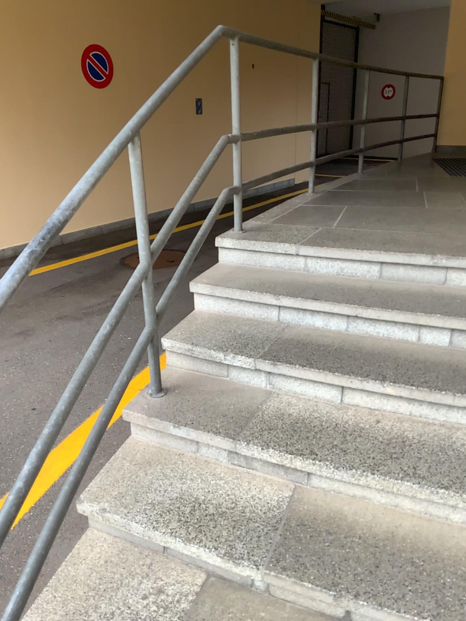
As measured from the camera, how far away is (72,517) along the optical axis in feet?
5.49

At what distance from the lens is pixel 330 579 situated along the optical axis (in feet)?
4.47

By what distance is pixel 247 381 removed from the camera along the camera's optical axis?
202 cm

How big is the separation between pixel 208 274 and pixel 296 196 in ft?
3.98

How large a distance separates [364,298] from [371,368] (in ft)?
1.31

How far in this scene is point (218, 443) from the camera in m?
1.75

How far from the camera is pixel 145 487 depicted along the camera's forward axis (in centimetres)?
170

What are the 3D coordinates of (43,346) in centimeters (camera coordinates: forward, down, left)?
(352, 30, 129)

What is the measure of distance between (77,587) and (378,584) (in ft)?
2.81

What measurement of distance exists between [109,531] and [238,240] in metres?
1.44

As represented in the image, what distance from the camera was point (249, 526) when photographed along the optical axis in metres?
1.53

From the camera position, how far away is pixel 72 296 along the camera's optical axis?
4.48 metres

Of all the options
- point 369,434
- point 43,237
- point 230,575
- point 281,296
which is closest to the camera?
point 43,237

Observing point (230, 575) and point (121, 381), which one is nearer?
point (230, 575)

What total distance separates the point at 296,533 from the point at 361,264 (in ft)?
4.14

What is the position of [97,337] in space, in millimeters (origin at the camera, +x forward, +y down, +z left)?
(1468, 96, 385)

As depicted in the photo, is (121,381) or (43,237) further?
(121,381)

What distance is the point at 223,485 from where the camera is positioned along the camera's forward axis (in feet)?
5.57

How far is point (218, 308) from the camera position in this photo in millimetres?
2346

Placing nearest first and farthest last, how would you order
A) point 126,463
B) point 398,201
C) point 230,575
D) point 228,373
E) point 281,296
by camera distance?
point 230,575
point 126,463
point 228,373
point 281,296
point 398,201

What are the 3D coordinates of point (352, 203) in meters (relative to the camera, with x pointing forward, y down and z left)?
(3.26, -0.63, -0.76)

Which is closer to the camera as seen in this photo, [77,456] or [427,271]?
[77,456]

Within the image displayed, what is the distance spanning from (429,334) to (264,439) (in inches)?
31.3
